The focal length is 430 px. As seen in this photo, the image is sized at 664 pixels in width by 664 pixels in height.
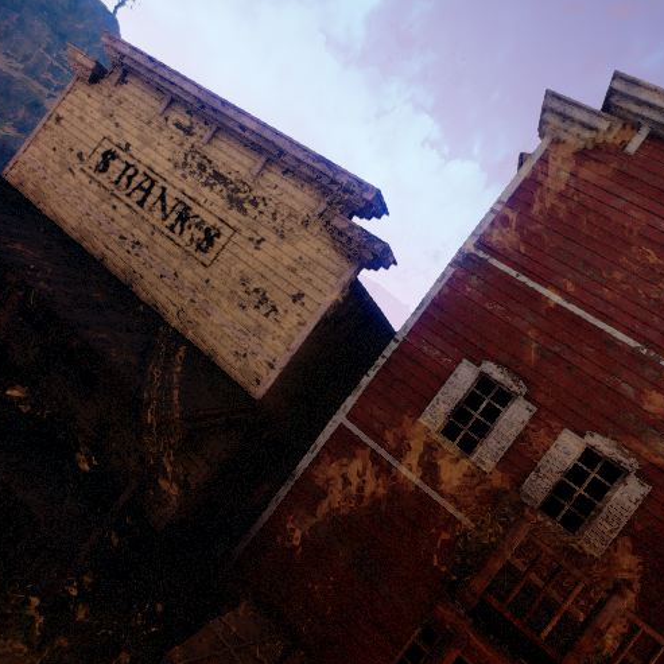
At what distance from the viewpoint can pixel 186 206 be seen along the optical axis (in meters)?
10.4

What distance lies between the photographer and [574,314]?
7.10 metres

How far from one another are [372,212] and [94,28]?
64.1 m

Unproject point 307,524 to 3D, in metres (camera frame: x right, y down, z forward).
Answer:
(-0.43, 3.54, 7.70)

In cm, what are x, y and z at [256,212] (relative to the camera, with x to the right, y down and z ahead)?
(-158, -254, 971)

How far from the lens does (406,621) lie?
266 inches

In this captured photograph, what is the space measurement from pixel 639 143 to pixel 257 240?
7383mm

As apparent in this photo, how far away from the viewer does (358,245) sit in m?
8.45

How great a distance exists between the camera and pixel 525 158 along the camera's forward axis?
8.22m

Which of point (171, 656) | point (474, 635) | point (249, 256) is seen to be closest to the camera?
point (474, 635)

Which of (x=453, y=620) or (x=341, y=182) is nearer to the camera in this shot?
(x=453, y=620)

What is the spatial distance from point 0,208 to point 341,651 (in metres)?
11.6

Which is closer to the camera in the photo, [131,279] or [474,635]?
[474,635]

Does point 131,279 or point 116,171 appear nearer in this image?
point 131,279

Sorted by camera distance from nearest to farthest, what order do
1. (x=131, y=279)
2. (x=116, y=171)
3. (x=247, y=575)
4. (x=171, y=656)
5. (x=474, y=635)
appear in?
(x=474, y=635) < (x=171, y=656) < (x=247, y=575) < (x=131, y=279) < (x=116, y=171)

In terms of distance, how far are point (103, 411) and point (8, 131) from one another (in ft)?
122

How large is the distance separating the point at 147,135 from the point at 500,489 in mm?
11288

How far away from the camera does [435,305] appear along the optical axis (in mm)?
7953

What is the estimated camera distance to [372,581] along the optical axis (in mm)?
7077

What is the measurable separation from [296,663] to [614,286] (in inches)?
315

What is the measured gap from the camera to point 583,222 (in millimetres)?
7458

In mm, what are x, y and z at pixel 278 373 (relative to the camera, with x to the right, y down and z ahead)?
(-1028, 845, 8514)

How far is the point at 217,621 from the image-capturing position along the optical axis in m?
6.18
